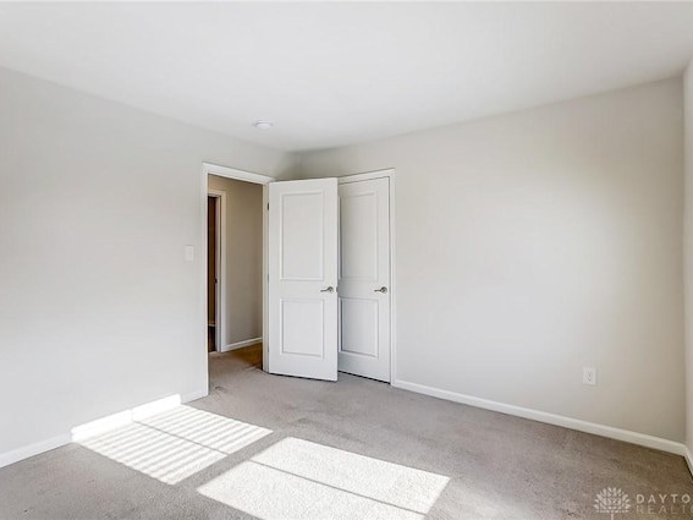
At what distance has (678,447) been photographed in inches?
98.7

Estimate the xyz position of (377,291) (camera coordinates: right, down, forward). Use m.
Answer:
(0.30, 0.32, 3.98)

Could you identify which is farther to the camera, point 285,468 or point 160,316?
point 160,316

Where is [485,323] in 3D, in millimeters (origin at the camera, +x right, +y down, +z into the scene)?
(1142, 522, 3289)

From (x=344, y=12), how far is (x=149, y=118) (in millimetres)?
1990

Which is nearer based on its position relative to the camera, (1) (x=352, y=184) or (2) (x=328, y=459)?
(2) (x=328, y=459)

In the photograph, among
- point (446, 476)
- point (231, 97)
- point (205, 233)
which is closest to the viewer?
point (446, 476)

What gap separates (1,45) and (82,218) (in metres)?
1.05

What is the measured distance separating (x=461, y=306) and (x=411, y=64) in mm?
1969

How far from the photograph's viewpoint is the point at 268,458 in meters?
2.41

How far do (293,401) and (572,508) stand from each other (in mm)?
2103

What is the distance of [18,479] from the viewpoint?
2169 mm

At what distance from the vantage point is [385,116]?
3.26 metres

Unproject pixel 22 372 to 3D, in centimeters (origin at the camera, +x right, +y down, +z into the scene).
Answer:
(-199, 69, 241)

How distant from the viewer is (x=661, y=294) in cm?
258

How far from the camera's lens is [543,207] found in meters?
3.01

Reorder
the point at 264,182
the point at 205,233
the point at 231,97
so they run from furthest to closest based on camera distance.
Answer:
the point at 264,182, the point at 205,233, the point at 231,97

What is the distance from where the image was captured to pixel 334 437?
2.71m

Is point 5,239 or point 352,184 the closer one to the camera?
point 5,239

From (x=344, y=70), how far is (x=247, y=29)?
659 mm

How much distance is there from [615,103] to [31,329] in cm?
408

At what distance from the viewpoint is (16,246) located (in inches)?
93.6

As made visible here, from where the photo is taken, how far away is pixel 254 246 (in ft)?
18.2
